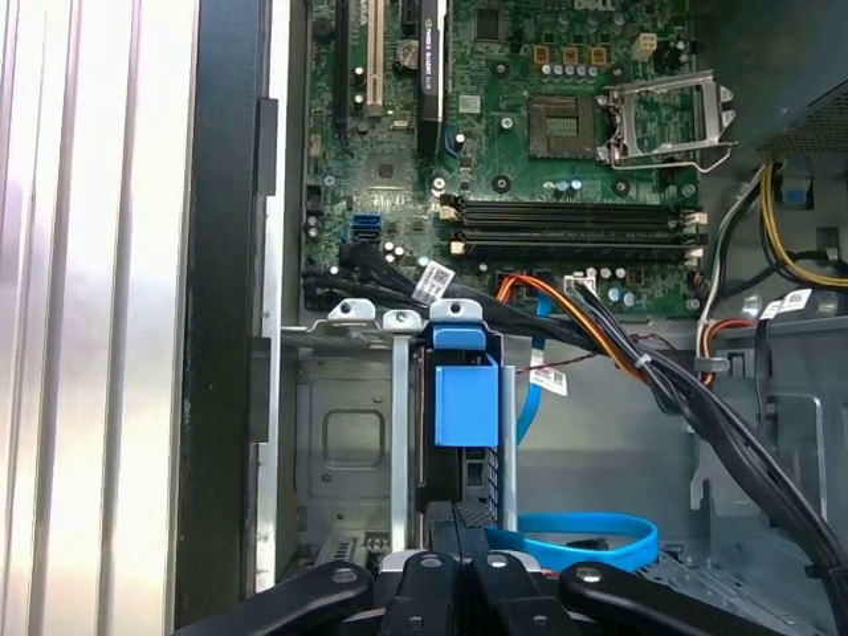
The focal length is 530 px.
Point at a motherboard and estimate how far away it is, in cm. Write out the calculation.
Location: (460, 125)
Edge pixels: (308, 159), (679, 159)
Span in pixels = 679 - 308 = 371 px
True span ≈ 22.7 cm
Depth = focal length * true span / span in pixels = 530 * 22.7 / 371 = 32.4 cm
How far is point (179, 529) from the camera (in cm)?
14.9
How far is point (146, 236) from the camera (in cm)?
33.1
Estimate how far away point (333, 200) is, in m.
0.318
